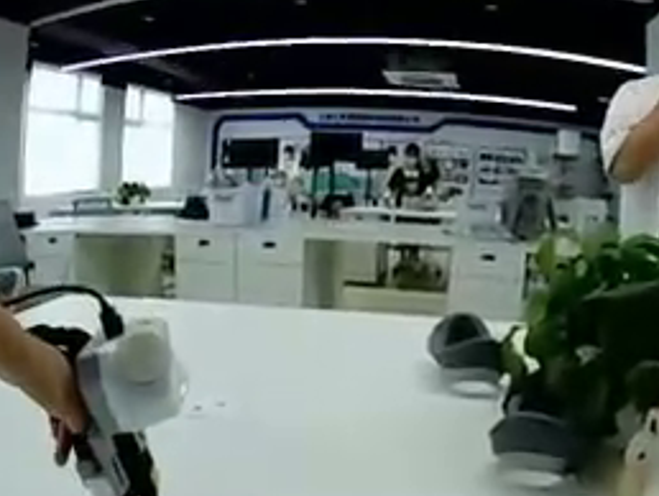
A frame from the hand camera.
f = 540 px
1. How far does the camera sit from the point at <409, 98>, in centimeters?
Depth: 449 centimeters.
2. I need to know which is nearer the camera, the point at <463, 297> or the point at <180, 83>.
That's the point at <463, 297>.
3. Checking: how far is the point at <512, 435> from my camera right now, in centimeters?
I'd estimate 50 centimeters.
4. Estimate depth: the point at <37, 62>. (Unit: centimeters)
405 centimeters, roughly.
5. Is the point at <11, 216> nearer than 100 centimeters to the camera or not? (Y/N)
N
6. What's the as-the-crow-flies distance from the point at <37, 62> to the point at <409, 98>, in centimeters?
That's roughly 330 centimeters.
